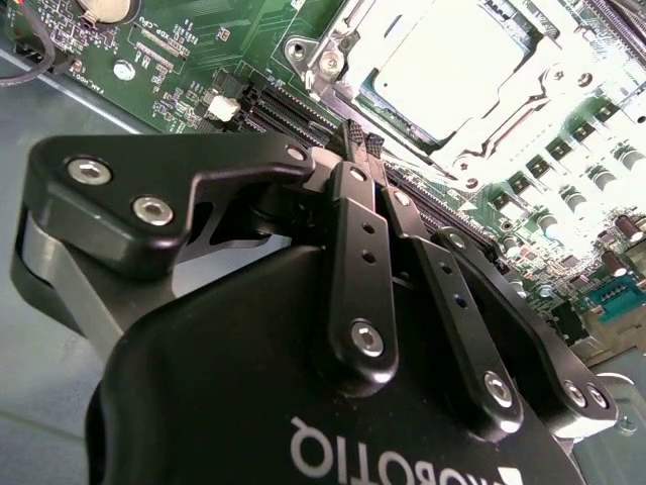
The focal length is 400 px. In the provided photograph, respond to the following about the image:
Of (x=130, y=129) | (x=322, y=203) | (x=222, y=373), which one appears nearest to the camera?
(x=222, y=373)

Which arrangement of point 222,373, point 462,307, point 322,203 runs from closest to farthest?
point 222,373 < point 462,307 < point 322,203

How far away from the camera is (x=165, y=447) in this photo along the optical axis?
0.05 m

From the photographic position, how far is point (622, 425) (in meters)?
0.17

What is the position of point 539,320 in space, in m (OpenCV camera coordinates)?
(0.060, 0.022, 0.109)

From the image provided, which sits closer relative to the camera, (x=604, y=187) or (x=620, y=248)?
(x=604, y=187)

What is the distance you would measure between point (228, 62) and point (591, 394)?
0.516 feet

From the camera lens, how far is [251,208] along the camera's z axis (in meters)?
0.12

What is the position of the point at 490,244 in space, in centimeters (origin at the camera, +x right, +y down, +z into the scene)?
(8.3, 0.1, 19.5)

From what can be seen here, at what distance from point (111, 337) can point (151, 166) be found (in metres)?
0.04

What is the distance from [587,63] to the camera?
145mm

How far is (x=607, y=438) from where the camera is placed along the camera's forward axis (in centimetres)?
17.0

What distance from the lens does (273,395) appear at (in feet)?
0.20

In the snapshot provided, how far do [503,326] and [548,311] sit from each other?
0.481 feet

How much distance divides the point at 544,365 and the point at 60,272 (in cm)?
10.8

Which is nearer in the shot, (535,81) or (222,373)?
(222,373)

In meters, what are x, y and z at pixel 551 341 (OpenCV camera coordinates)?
(0.060, 0.026, 0.103)

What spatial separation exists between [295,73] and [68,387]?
0.418 feet

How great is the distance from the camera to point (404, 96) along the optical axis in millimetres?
151

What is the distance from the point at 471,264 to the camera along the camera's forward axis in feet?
0.40

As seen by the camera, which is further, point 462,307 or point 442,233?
point 442,233

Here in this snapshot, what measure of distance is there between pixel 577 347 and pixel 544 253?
0.176ft

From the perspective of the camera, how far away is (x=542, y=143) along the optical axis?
166 mm
